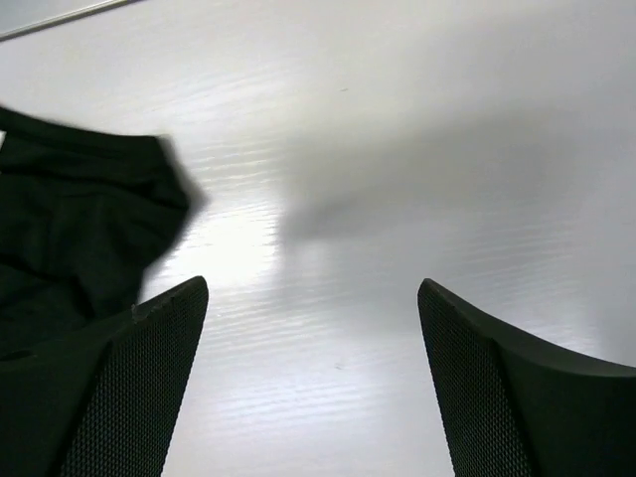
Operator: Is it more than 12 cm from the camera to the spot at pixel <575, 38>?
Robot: Yes
